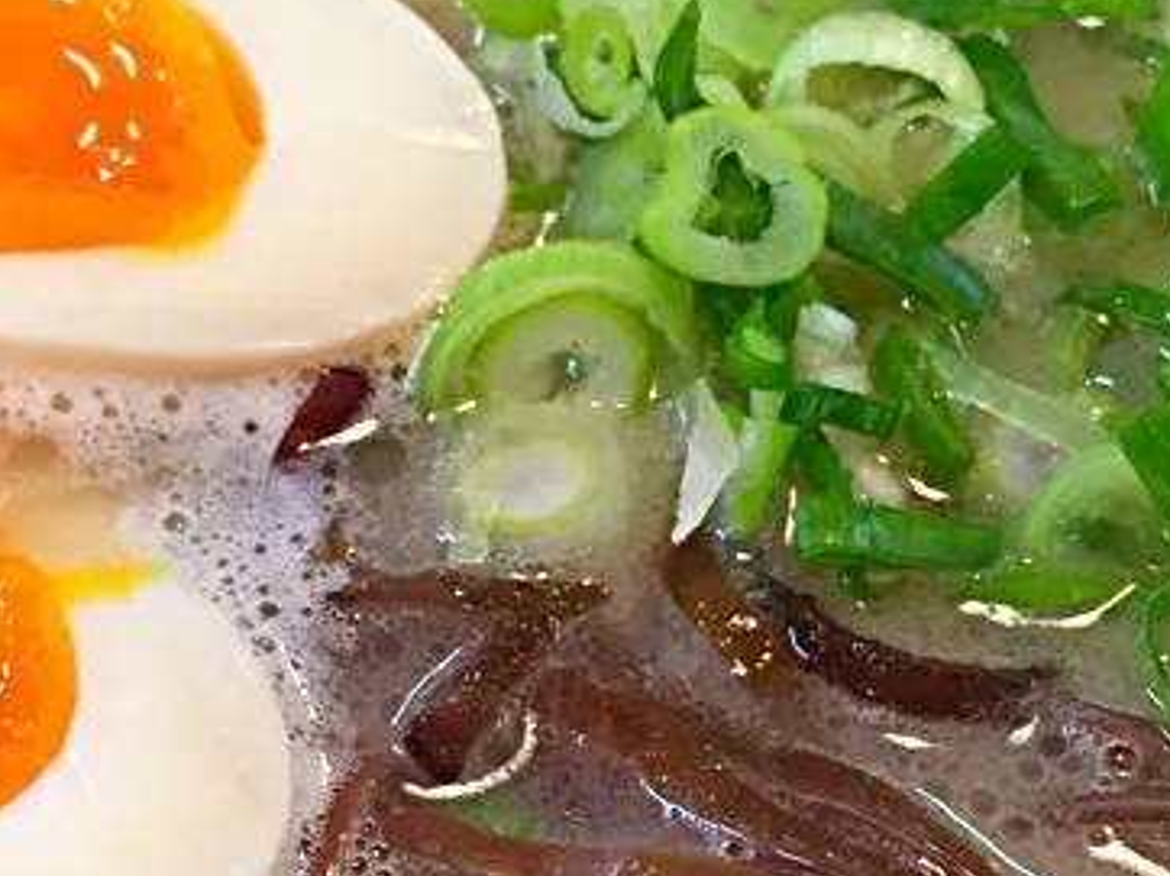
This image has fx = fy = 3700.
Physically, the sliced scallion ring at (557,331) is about 16 millimeters in length.
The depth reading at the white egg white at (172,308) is 214 millimeters.
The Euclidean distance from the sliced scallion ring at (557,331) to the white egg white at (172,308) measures 22 millimeters.
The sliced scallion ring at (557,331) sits 217 millimeters from the camera.
